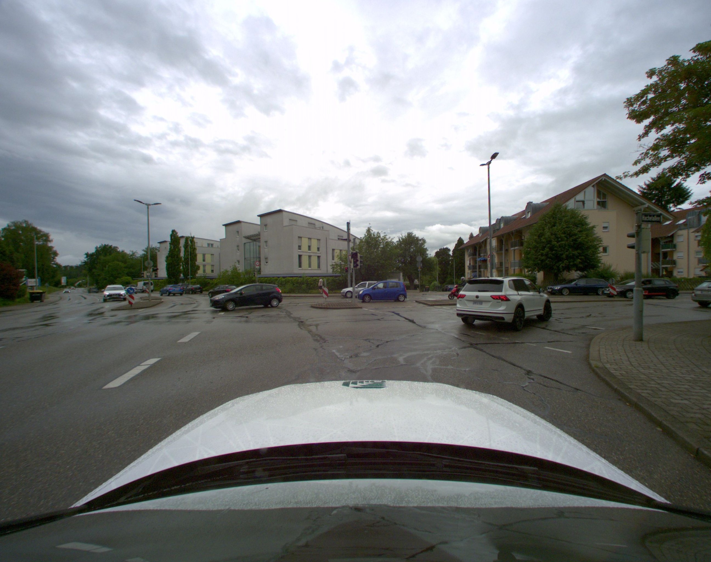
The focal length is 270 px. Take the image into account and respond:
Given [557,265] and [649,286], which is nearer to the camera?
[649,286]

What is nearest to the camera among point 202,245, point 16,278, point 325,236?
point 16,278

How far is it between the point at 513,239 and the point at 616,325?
32.7 metres

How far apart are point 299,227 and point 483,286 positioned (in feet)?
121

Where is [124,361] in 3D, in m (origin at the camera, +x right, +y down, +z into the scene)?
(-4.85, 1.66, 5.47)

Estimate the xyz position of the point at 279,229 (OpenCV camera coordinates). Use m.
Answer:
(-12.98, -7.94, 42.58)

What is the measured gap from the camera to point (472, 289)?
27.6ft

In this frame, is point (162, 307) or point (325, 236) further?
point (325, 236)

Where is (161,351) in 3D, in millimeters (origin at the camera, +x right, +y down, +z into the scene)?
(-4607, 1652, 6146)

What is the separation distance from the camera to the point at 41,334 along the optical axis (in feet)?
30.8

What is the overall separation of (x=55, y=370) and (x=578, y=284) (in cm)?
2949

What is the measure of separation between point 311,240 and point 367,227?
1744 centimetres

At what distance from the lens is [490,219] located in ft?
55.6

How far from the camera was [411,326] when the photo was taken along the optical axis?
904cm

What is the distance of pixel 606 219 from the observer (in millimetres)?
31206

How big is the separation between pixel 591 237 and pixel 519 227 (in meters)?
9.38

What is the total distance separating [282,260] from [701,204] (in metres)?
41.1

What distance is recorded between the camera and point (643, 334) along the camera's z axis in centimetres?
706

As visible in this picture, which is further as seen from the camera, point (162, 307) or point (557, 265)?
point (557, 265)

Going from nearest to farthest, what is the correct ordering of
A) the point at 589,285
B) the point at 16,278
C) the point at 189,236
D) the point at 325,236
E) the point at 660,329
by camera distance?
the point at 660,329, the point at 589,285, the point at 16,278, the point at 325,236, the point at 189,236

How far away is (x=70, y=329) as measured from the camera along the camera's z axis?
10399 mm

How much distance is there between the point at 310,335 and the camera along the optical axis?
778 centimetres

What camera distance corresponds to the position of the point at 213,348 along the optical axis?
6380 mm
